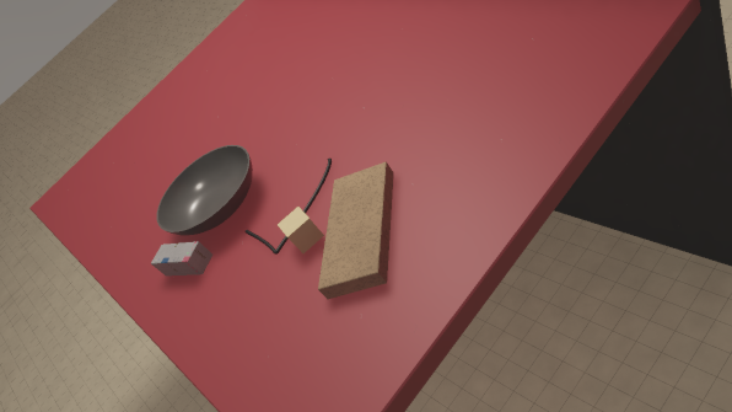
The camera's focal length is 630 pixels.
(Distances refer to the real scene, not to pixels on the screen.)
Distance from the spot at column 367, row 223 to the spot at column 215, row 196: 0.354 meters
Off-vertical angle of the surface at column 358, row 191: 90°
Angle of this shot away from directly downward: 52°
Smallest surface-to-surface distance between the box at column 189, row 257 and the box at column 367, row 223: 0.211 meters
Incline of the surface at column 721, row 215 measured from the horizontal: 90°
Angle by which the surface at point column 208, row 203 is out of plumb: 88°
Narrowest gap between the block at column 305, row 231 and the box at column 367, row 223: 0.019 meters
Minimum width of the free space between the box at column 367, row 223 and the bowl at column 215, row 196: 0.150 meters
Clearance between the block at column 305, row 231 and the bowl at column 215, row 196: 0.117 meters
